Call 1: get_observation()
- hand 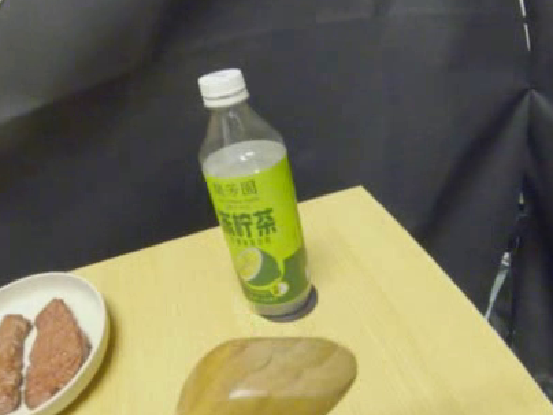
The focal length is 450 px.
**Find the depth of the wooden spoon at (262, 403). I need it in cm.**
roughly 7.4 centimeters

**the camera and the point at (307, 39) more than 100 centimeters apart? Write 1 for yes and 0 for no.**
0

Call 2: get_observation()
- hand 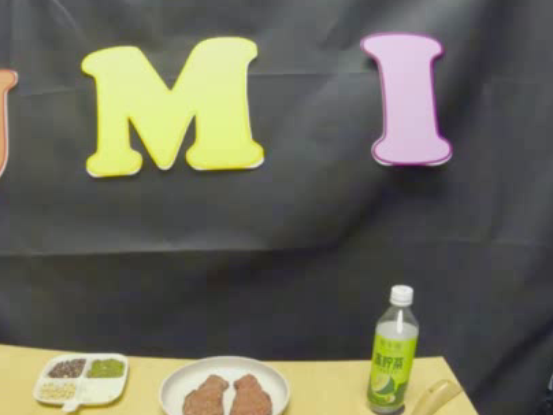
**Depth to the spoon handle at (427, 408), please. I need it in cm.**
roughly 37.1 centimeters

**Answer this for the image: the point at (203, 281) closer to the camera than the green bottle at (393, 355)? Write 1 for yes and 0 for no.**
0

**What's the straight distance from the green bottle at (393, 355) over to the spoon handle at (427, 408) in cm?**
roughly 19.6 centimeters

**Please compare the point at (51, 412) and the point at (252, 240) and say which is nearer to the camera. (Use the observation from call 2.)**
the point at (51, 412)

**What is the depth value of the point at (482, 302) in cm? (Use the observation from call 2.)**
roughly 88.5 centimeters

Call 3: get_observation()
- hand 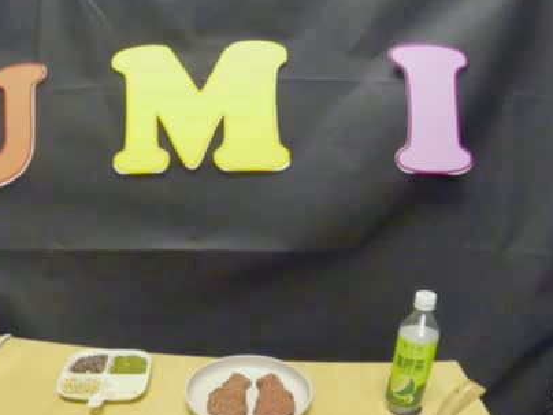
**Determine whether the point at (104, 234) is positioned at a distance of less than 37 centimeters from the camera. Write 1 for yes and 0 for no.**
0

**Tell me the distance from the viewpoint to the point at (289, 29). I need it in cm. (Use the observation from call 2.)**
roughly 85.4 centimeters

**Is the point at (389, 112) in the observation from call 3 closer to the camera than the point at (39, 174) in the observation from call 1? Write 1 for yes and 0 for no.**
0

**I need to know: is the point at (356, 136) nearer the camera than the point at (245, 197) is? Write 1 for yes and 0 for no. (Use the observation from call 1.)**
0

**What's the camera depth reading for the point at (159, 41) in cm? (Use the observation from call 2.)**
roughly 83.0 centimeters

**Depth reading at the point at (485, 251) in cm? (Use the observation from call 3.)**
roughly 89.1 centimeters

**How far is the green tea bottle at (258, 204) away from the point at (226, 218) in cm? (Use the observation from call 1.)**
roughly 2.8 centimeters

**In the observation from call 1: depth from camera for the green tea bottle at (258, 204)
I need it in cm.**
roughly 29.6 centimeters

